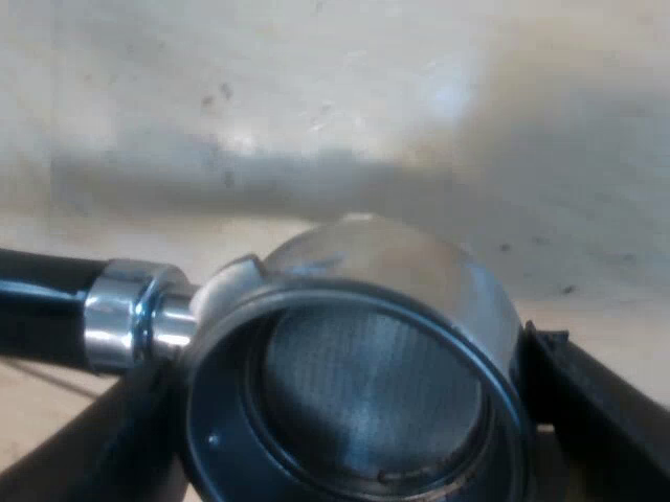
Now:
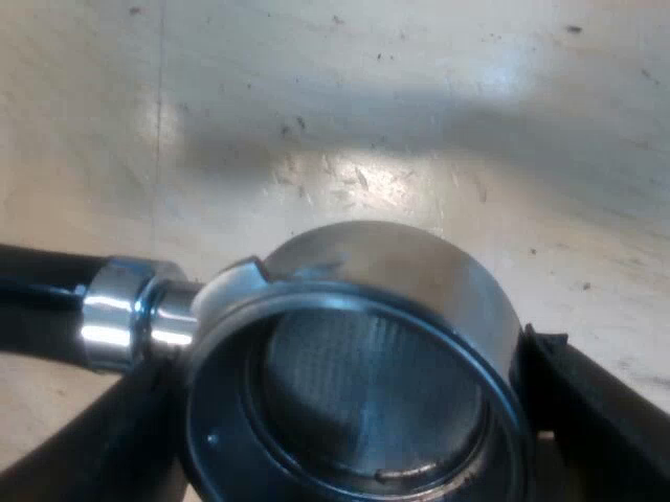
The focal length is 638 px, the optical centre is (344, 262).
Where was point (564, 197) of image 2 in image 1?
[543, 181]
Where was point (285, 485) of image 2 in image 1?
moved
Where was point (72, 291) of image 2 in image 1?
moved
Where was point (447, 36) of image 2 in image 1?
out of view
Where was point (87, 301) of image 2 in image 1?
moved
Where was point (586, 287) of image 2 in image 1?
[571, 289]
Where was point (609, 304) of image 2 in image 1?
[598, 314]
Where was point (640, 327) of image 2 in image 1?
[635, 342]
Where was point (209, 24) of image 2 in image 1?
out of view
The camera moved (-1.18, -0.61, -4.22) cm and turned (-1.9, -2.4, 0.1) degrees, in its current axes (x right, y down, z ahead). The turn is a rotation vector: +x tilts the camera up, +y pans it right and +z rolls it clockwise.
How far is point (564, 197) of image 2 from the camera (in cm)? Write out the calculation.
Match in image 1: (543, 181)
Lens distortion: small
Without the rotation = (543, 181) rotated by (1.9, 2.4, -0.1) degrees = (574, 158)
Disparity in y = 158 − 197 = -39 px
Pixels from centre = 158 − 262 = -104 px
Depth = (focal length × move down − pixels from centre × move ahead) / disparity = (638 × (-0.61) − (-104) × (-4.22)) / (-39) = (-389.18 − 438.88) / (-39) = -828.06 / (-39) = 21.2 cm
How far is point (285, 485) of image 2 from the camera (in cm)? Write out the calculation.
Match in image 1: it moved, so can't triangulate
Depth ≈ 12.3 cm
